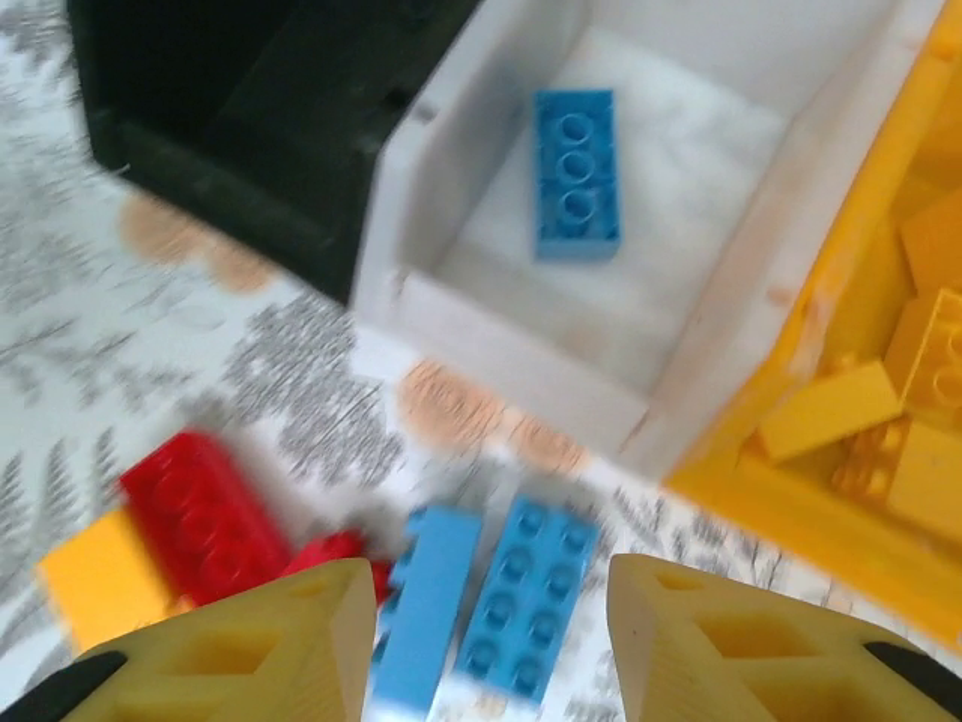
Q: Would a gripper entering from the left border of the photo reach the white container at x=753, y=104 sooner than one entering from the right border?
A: No
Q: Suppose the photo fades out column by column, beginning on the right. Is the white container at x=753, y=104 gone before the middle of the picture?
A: Yes
